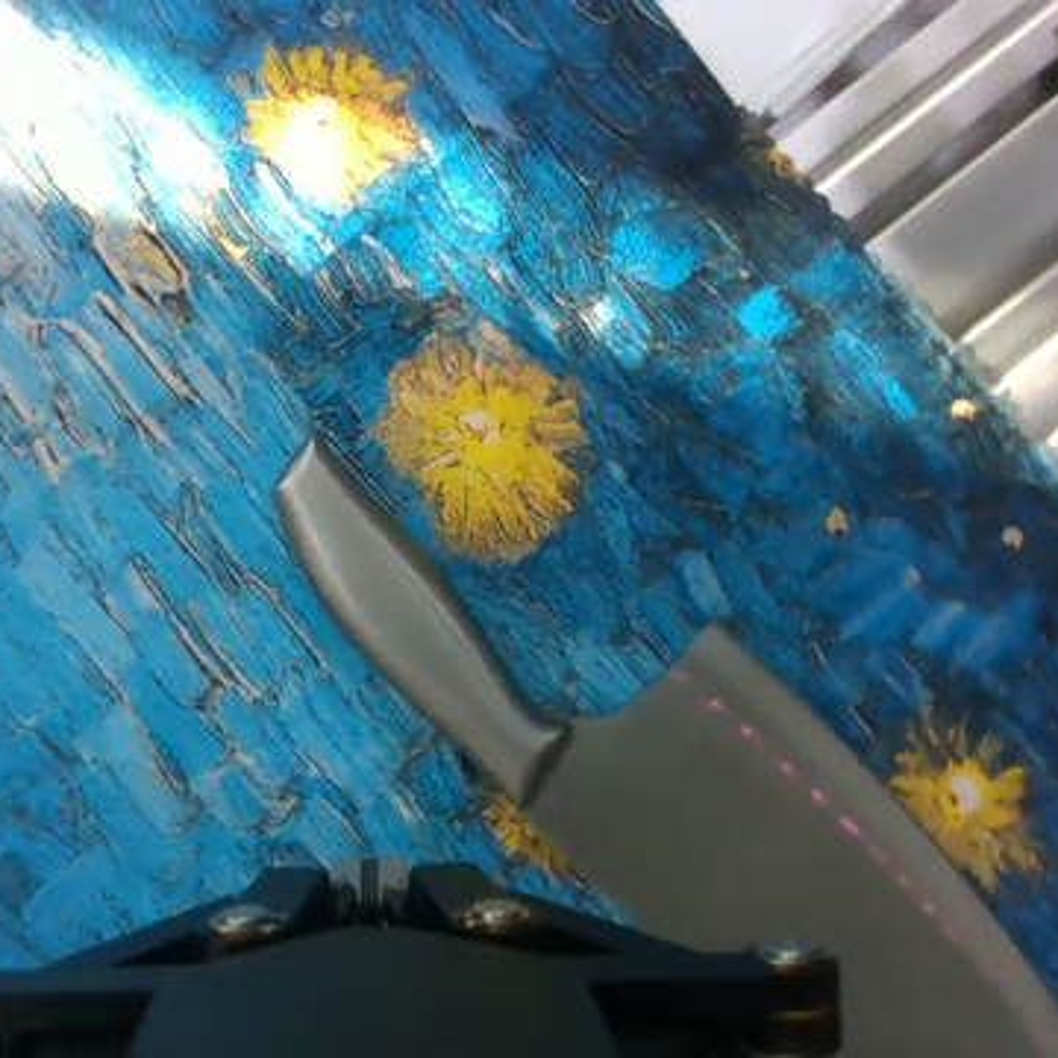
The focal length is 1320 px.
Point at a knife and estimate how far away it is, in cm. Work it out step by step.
Location: (712, 809)
Endpoints: (578, 875), (763, 670)
Size in the image = sqrt((763 - 578)**2 + (875 - 670)**2) = 276 px
Actual size ~ 8.2 cm
Distance from the camera = focal length * actual size / size in the image = 1320 * 8.2 / 276 = 39.2 cm
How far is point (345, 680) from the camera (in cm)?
39.4
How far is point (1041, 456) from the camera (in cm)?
39.8
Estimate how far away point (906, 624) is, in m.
0.398
